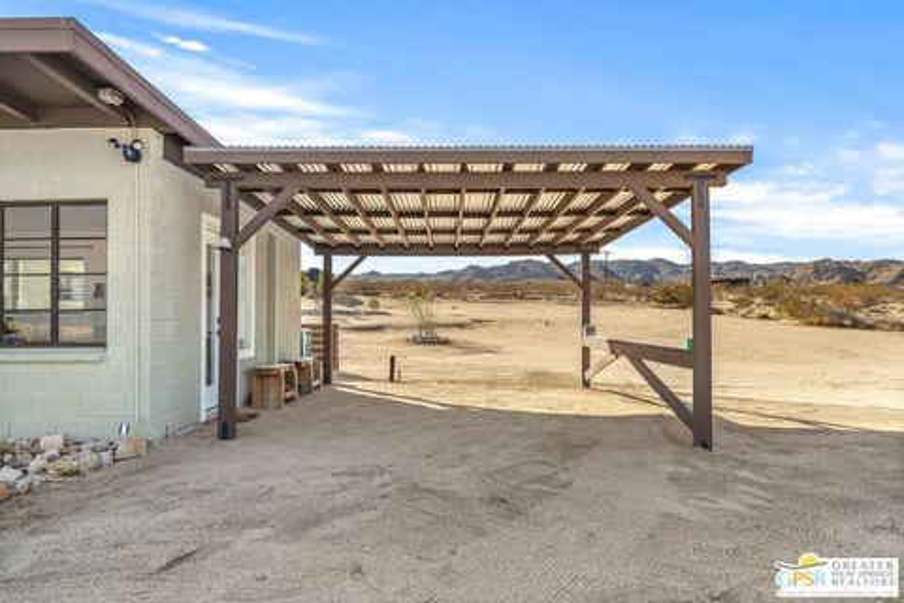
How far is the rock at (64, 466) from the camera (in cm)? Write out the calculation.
Opposite edges: (47, 469), (80, 467)
Physical size ≈ 27.5 cm
Apparent size = sqrt((80 - 47)^2 + (469 - 467)^2) = 33 px
Focal length ≈ 660 px
Depth = focal length * physical size / apparent size = 660 * 27.5 / 33 = 550.0 cm
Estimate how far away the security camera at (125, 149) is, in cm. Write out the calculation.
Opposite edges: (107, 144), (144, 144)
Physical size ≈ 36.4 cm
Apparent size = 144 - 107 = 37 px
Depth = focal length * physical size / apparent size = 660 * 36.4 / 37 = 649.3 cm
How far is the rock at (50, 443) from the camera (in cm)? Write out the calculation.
Opposite edges: (38, 443), (65, 440)
Physical size ≈ 25.6 cm
Apparent size = sqrt((65 - 38)^2 + (443 - 440)^2) = 27 px
Depth = focal length * physical size / apparent size = 660 * 25.6 / 27 = 625.8 cm
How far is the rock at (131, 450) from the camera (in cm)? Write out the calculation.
Opposite edges: (115, 450), (148, 445)
Physical size ≈ 31.5 cm
Apparent size = sqrt((148 - 115)^2 + (450 - 445)^2) = 33 px
Depth = focal length * physical size / apparent size = 660 * 31.5 / 33 = 630.0 cm
